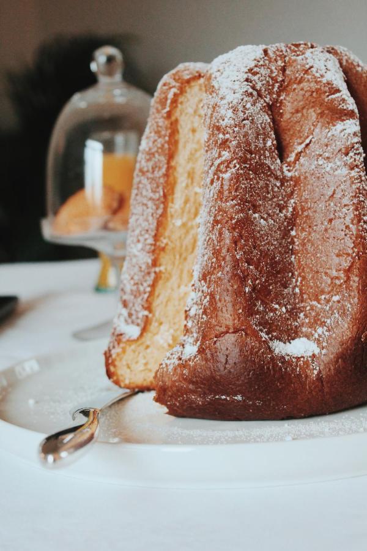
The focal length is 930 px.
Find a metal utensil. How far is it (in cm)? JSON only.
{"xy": [77, 434], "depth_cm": 58.2}
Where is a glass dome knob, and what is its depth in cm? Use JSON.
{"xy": [107, 64], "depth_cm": 120.0}
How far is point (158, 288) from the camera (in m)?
0.741
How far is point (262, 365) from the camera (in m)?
0.638
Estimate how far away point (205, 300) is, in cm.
65.3
